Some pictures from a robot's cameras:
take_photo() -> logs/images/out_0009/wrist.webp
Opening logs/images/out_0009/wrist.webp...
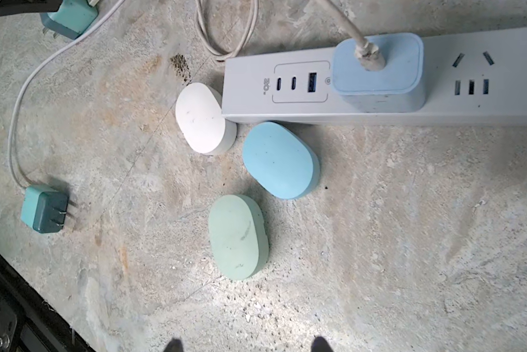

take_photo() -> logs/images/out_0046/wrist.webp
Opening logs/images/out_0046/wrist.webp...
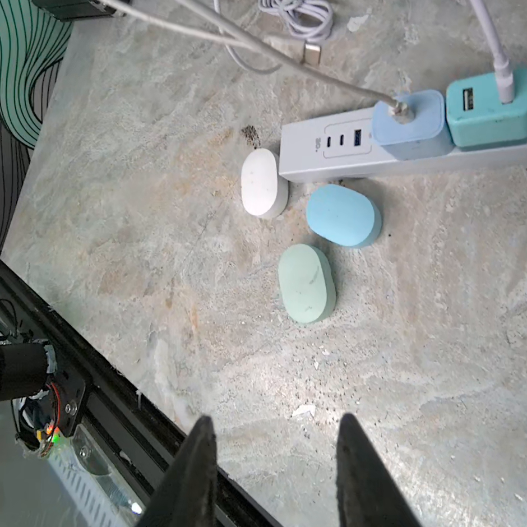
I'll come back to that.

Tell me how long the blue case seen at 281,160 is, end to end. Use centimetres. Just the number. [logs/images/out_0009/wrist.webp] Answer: 6.0
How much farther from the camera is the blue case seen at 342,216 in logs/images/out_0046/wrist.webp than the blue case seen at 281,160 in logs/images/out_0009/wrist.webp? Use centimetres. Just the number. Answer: 5.2
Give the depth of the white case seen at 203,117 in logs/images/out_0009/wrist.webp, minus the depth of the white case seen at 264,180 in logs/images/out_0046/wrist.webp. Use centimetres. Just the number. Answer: -6.5
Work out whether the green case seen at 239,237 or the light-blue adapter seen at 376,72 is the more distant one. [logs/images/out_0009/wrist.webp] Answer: green case
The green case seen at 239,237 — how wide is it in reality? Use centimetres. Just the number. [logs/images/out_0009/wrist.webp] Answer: 4.3
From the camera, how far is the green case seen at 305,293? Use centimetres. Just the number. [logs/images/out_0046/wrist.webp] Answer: 29.3
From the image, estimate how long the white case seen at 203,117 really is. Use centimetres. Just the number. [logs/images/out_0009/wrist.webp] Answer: 6.2
